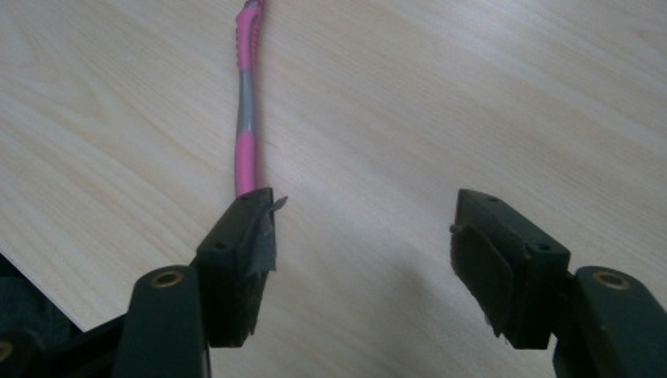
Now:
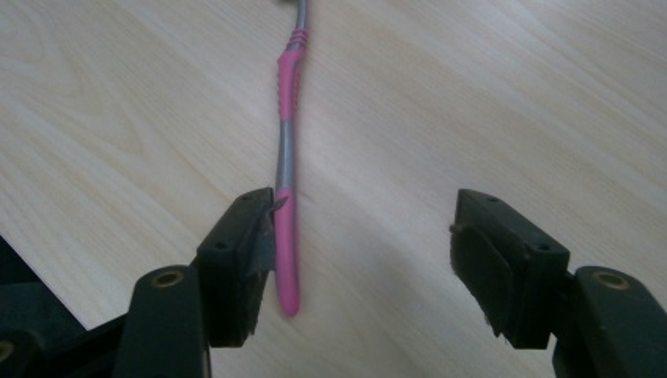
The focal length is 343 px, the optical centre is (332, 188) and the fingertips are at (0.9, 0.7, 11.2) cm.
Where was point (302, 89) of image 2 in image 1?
[262, 45]
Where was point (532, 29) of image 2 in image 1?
out of view
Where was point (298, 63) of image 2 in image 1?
[256, 19]
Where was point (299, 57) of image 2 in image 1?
[257, 13]
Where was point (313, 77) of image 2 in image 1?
[272, 35]
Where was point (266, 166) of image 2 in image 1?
[229, 119]
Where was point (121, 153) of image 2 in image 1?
[78, 117]
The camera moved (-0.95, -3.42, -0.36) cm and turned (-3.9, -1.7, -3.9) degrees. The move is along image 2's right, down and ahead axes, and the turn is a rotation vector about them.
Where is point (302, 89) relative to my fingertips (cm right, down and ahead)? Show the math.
Match in image 1: (262, 45)
Lens distortion: small
With the camera's turn undone = (262, 45) rotated by (3.9, 1.7, 3.9) degrees = (281, 13)
Shift in y = 13 - 89 = -76 px
Pixels from centre = 13 - 188 = -175 px
Depth = (focal length * move down - pixels from centre * move ahead) / shift = (343 * (-3.42) - (-175) * (-0.36)) / (-76) = (-1173.06 - 63) / (-76) = -1236.06 / (-76) = 16.3 cm
Right of the camera = (x - centre x) * depth / focal length = (302 - 332) * 16.3 / 343 = -1.4 cm
Down from the camera = (y - centre y) * depth / focal length = (89 - 188) * 16.3 / 343 = -4.7 cm
From the fingertips = (right, down, depth) - fingertips = (-1.4, -4.7, 16.3) - (0.9, 0.7, 11.2) = (-2.3, -5.4, 5.1) cm
Between the fingers? no
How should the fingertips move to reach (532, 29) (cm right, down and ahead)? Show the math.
Match in image 1: out of view, so can't triangulate
Depth ~ 17.3 cm
Right of the camera = (x - centre x) * depth / focal length = (532 - 332) * 17.3 / 343 = 10.1 cm
Down from the camera = (y - centre y) * depth / focal length = (29 - 188) * 17.3 / 343 = -8.0 cm
From the fingertips = (right, down, depth) - fingertips = (10.1, -8.0, 17.3) - (0.9, 0.7, 11.2) = (9.2, -8.7, 6.1) cm
Between the fingers? no
